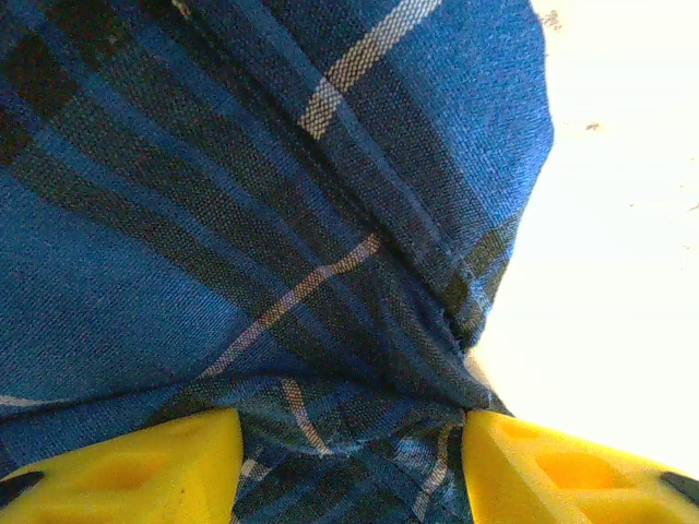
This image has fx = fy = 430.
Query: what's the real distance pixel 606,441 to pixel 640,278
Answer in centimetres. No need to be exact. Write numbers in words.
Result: Four centimetres.
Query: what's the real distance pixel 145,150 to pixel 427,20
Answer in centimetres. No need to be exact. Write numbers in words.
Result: Five centimetres.
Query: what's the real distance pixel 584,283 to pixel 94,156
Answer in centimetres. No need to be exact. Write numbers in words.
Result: Ten centimetres.
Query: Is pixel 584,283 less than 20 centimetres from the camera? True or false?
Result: True.
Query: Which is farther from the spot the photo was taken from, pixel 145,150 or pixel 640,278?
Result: Pixel 640,278.
